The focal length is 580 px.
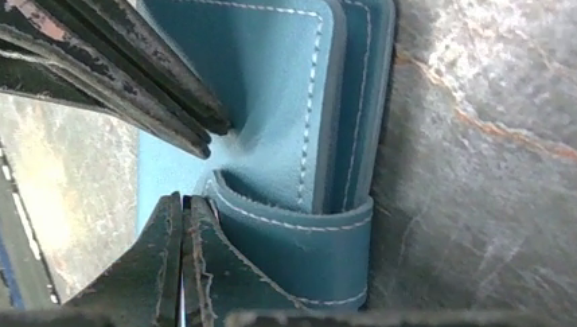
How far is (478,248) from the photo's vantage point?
4.40 inches

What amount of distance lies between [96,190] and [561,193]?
0.181m

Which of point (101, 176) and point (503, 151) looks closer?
point (503, 151)

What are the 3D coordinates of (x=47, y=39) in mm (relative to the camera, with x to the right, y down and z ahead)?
(-47, -24, 107)

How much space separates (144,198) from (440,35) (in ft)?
0.325

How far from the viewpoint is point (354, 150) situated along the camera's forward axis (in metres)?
0.120

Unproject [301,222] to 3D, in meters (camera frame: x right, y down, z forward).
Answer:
(0.002, 0.012, 0.118)

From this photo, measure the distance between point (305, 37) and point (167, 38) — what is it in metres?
0.047

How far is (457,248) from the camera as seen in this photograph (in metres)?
0.115

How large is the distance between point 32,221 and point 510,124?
10.61 inches

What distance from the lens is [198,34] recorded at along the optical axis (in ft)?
0.448

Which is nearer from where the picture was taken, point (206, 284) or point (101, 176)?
point (206, 284)

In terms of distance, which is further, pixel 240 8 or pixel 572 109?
pixel 240 8

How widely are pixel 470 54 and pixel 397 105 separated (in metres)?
0.018

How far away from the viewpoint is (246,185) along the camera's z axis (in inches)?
5.23

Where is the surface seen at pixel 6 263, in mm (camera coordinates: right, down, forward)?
(-181, 65, 352)

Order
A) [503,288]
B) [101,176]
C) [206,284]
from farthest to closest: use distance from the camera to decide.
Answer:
1. [101,176]
2. [503,288]
3. [206,284]

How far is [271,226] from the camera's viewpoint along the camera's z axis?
121 mm

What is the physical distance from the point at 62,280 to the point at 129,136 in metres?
0.119

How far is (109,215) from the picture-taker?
22.7 centimetres

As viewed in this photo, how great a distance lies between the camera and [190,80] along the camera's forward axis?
12.2 cm

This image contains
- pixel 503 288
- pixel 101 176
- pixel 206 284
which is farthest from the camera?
pixel 101 176

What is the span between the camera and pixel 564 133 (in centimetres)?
9.8
